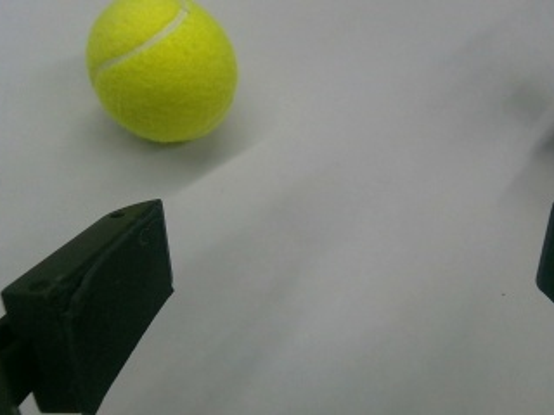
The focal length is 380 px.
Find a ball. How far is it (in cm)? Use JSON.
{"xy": [161, 71], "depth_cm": 15.0}
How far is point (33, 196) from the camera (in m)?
0.169
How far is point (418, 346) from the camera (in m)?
0.182
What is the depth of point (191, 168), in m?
0.196
